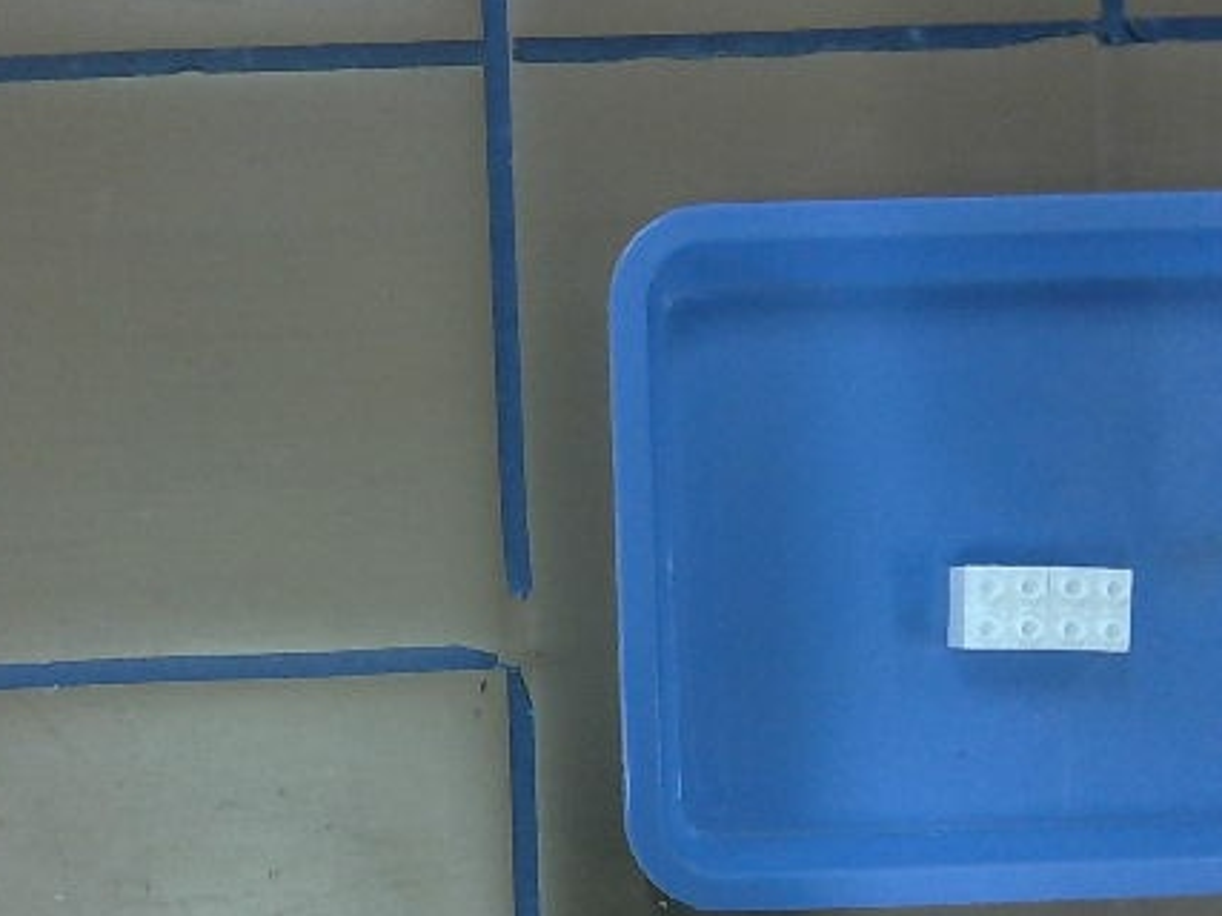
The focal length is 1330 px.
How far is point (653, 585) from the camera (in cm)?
50.1
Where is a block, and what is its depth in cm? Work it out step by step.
Pixel: (1043, 608)
Edge pixels: (951, 607), (1129, 611)
Size in the image = sqrt((1129 - 951)**2 + (611 - 607)**2) = 178 px
Real size ~ 6.8 cm
Distance = focal length * real size / size in the image = 1330 * 6.8 / 178 = 50.8 cm
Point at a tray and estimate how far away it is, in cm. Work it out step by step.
Pixel: (971, 880)
Edge pixels: (1016, 195), (1032, 899)
Size in the image = sqrt((1032 - 1016)**2 + (899 - 195)**2) = 704 px
Real size ~ 26.7 cm
Distance = focal length * real size / size in the image = 1330 * 26.7 / 704 = 50.4 cm
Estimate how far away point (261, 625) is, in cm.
53.2
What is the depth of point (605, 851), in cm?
53.3
